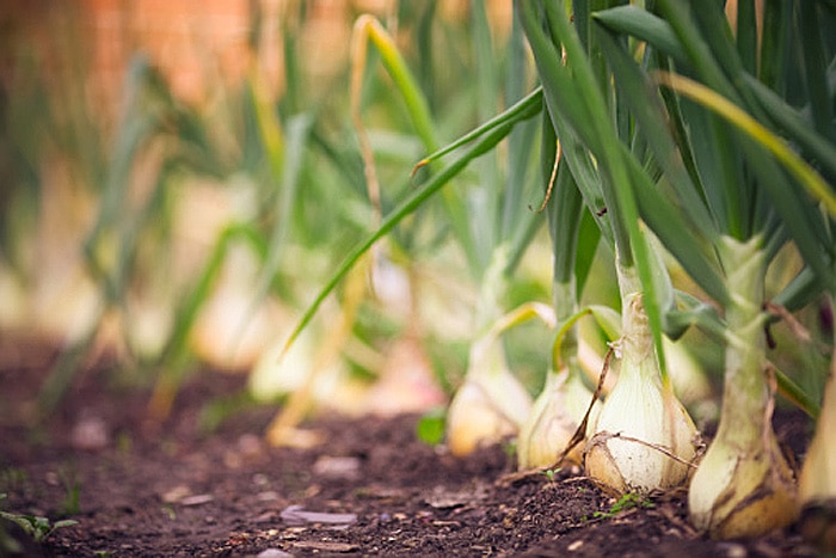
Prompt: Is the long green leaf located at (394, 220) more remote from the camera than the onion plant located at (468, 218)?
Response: No.

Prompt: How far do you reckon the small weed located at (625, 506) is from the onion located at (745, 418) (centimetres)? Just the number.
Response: 10.7

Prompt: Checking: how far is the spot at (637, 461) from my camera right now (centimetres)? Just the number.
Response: 89.2

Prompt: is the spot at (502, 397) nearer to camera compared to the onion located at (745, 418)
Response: No.

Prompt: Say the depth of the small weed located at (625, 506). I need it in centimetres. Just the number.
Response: 89.0

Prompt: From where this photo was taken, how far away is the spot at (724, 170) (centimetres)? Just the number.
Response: 84.5

